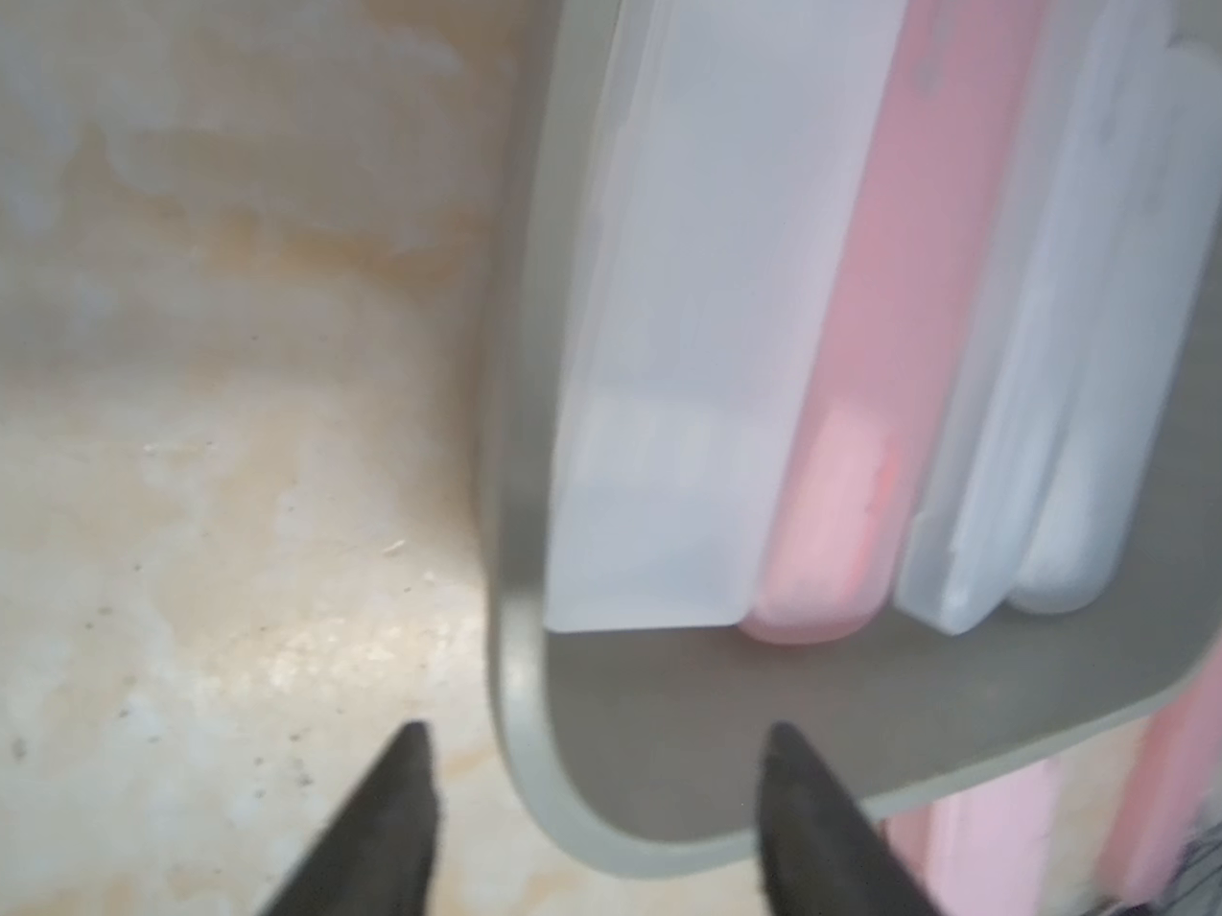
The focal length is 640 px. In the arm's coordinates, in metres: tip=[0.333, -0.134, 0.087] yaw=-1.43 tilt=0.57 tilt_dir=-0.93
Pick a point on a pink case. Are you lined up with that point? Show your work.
Pink case: pixel (905, 287)
Going straight down, the gripper lands at: (528, 666)
Gap right in the image ≈ 0.136 m
Gap up in the image ≈ 0.051 m
Image right, in the arm's axes = (cos(yaw), sin(yaw)) = (cos(-1.43), sin(-1.43)) = (0.140, -0.990)
Image up, in the arm's axes = (-sin(yaw), cos(yaw)) = (0.990, 0.140)
Move = gap right × image right + gap up × image up = 0.136 × (0.140, -0.990) + 0.051 × (0.990, 0.140) = (0.070, -0.128) m
New position = tip + move = (0.333, -0.134) + (0.070, -0.128) = (0.403, -0.262) m
Length of the move = √(0.070² + (-0.128)²) = 0.146 m
Lined up (within 0.02 m)? 0.146 ≥ 0.02, so no
